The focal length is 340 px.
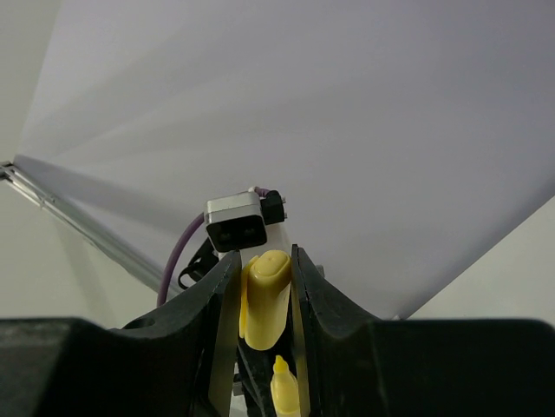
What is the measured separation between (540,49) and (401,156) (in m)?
0.24

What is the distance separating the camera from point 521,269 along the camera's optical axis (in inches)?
19.35

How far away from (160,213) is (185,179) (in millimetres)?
100

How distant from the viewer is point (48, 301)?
0.82 meters

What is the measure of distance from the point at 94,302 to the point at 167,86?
0.53m

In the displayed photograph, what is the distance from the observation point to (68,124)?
2.218 ft

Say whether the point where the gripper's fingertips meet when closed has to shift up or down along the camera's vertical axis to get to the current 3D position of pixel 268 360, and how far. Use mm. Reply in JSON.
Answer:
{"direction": "down", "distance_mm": 77}

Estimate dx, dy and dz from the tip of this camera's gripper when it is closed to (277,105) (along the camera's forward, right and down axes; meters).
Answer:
(0.444, 0.001, -0.202)

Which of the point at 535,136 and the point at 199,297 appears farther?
the point at 535,136

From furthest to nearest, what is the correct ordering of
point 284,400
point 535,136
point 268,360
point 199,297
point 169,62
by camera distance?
point 169,62 > point 535,136 > point 268,360 > point 284,400 > point 199,297

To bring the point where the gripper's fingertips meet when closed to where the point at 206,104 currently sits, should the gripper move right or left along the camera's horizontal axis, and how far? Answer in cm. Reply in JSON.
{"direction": "left", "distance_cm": 12.4}

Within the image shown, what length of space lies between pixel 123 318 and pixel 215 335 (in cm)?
83.2

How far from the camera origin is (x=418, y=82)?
53.9cm

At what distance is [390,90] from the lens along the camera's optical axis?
553 mm

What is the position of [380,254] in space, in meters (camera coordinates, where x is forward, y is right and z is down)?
(0.666, 0.196, 0.084)

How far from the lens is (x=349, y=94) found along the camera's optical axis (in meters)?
0.57

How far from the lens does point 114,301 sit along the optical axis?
79.0cm

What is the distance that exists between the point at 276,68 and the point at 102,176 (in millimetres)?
422

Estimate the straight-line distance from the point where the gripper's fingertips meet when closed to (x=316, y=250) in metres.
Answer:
0.56

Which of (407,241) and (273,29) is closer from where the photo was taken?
(273,29)

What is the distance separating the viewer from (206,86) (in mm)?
600

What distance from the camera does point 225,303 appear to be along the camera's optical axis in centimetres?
9.8

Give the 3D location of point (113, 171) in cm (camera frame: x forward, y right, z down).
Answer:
(69.8, -34.0, -8.1)

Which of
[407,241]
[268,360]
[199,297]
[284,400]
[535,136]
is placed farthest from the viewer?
[407,241]

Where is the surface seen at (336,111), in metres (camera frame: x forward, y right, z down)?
(0.586, 0.097, -0.170)

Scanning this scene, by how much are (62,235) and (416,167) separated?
75.0 cm
